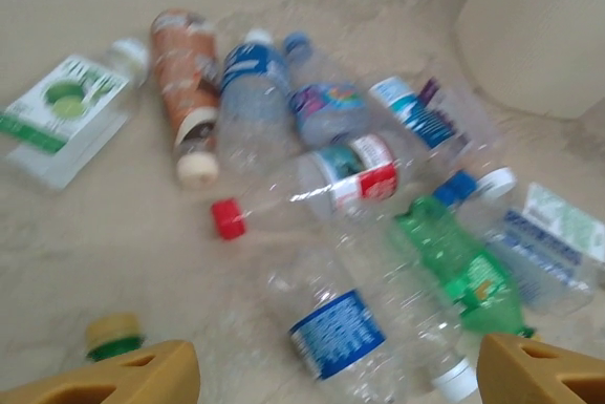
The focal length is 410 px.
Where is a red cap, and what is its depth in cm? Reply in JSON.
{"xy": [227, 213], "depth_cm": 31.3}
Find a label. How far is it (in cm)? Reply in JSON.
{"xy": [339, 333], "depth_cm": 26.9}
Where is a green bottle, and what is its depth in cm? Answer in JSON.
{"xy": [115, 334], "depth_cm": 24.7}
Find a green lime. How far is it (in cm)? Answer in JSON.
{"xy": [68, 107], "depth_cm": 31.5}
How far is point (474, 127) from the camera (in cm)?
41.7
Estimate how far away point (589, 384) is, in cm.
7.0
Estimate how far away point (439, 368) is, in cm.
29.4
